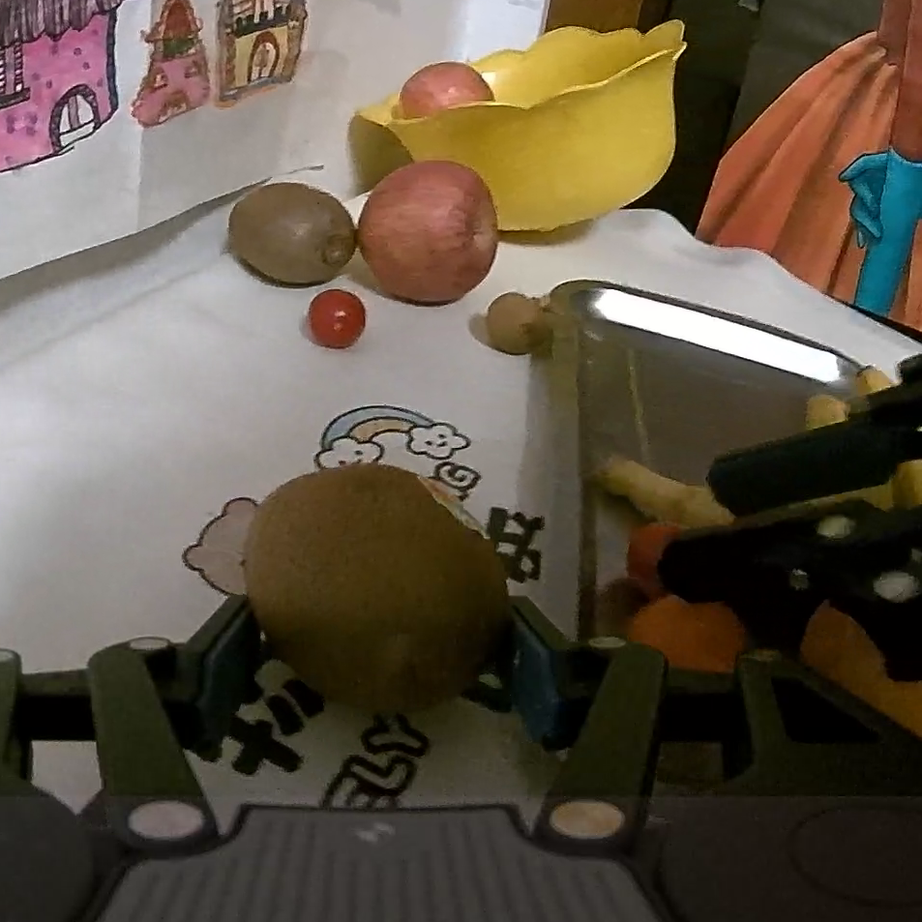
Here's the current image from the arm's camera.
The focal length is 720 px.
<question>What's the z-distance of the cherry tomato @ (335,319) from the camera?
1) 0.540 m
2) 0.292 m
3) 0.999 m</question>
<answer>2</answer>
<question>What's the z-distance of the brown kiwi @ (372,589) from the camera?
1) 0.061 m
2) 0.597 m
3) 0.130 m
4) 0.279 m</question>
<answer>3</answer>
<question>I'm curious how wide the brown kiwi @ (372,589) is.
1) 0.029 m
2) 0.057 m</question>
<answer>2</answer>
